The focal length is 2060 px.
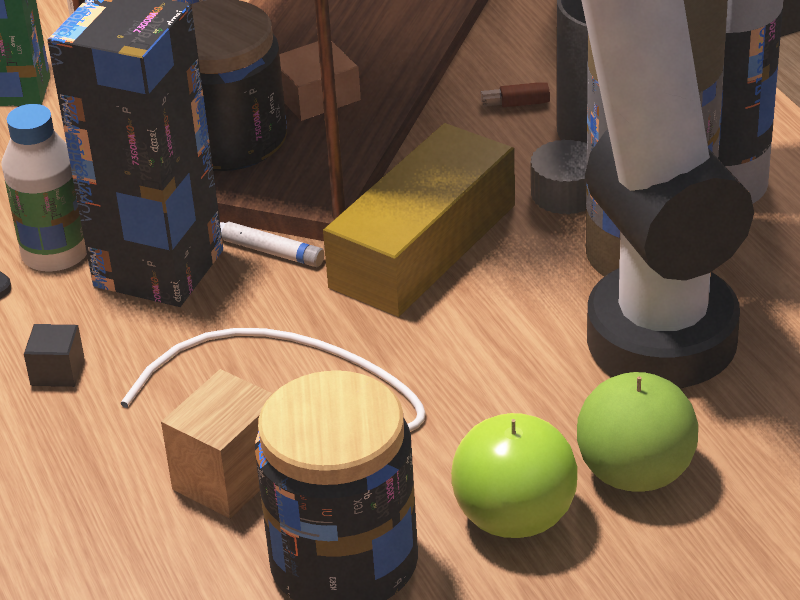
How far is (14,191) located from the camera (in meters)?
1.418

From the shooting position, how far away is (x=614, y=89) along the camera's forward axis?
3.948 ft

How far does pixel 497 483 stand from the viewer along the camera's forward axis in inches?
47.00

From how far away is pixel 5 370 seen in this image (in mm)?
1377

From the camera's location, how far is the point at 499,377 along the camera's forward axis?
4.423 feet

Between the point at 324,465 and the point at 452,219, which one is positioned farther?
the point at 452,219

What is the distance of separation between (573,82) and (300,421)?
1.487 feet

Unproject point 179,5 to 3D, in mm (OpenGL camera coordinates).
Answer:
(-142, 190, -1333)

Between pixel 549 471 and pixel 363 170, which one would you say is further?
pixel 363 170

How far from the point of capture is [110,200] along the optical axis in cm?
137.9

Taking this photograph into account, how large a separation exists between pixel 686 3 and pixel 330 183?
294 millimetres

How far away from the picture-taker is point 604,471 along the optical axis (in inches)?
48.61

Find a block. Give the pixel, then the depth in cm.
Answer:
(216, 443), 122.9 cm

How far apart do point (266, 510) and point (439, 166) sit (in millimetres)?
358

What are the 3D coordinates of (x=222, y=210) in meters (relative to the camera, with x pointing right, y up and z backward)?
(-0.128, 0.064, -1.484)

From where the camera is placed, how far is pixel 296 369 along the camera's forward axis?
1.364 m

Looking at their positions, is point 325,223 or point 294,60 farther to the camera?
point 294,60

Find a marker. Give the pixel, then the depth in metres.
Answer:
(272, 244), 1.449 metres

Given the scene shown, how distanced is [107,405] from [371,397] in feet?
0.830
